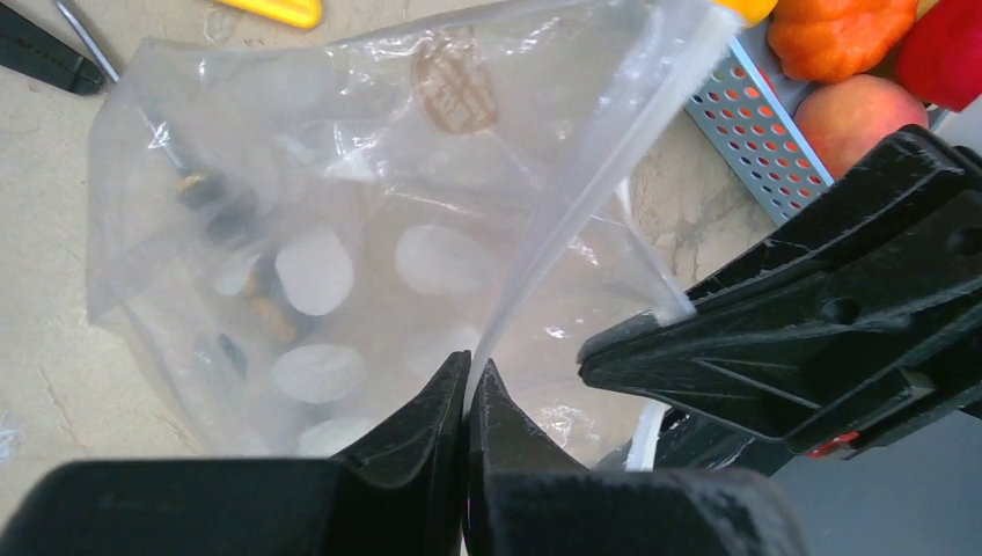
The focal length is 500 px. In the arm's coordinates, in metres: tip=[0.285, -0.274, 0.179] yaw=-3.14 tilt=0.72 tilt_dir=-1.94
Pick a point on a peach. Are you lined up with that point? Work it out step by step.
Peach: at (864, 107)
Where the gripper would land if lowered straight down: (406, 281)
Offset right in the image ≈ 0.291 m
Offset up in the image ≈ 0.108 m
Image right, in the arm's axes = (cos(yaw), sin(yaw)) = (cos(-3.14), sin(-3.14)) = (-1.000, -0.002)
Image up, in the arm's axes = (-sin(yaw), cos(yaw)) = (0.002, -1.000)
Move = offset right × image right + offset up × image up = 0.291 × (-1.000, -0.002) + 0.108 × (0.002, -1.000) = (-0.291, -0.109) m
New position = tip + move = (0.285, -0.274) + (-0.291, -0.109) = (-0.006, -0.383) m
Length of the move = √((-0.291)² + (-0.109)²) = 0.311 m
Lined up (within 0.02 m)? 0.311 ≥ 0.02, so no
